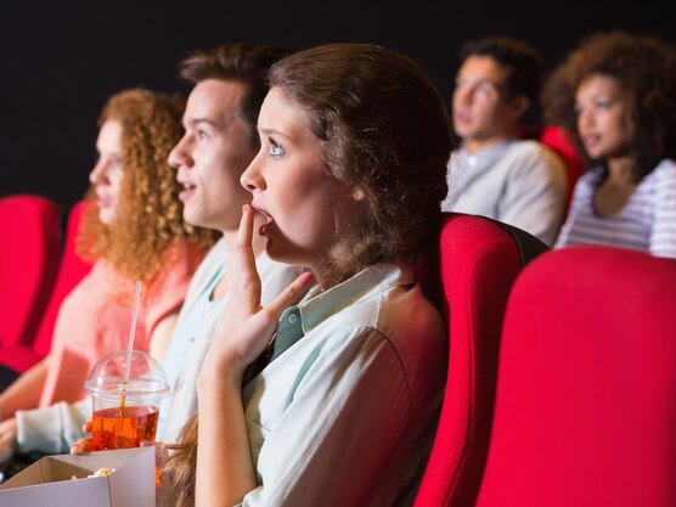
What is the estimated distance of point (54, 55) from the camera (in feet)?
14.9

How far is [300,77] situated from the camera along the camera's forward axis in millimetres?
1215

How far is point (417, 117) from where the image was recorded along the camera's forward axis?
1.17m

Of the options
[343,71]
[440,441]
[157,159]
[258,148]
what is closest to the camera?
[440,441]

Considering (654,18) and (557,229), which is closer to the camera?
(557,229)

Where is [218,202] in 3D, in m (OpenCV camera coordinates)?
(-0.21, -0.09, 1.68)

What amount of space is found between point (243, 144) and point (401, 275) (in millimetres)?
610

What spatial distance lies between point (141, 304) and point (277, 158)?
883mm

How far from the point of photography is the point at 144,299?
203 centimetres

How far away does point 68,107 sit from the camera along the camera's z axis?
15.0ft

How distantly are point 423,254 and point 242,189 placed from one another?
0.57 m

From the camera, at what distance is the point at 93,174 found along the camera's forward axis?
220 centimetres

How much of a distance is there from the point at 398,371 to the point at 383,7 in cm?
359

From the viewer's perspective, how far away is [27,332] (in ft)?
9.62

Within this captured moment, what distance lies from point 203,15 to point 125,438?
140 inches

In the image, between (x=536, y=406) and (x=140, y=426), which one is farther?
(x=140, y=426)

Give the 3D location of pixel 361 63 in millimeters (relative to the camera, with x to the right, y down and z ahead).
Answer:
(29, -228, 1165)

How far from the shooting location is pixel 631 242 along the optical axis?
2.68m

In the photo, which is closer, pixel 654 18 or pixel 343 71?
pixel 343 71

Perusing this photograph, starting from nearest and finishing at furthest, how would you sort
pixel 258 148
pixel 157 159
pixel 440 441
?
pixel 440 441
pixel 258 148
pixel 157 159

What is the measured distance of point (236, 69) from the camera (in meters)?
1.69

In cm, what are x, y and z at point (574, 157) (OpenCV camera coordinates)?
(79, -32, 323)

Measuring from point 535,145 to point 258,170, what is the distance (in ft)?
6.72
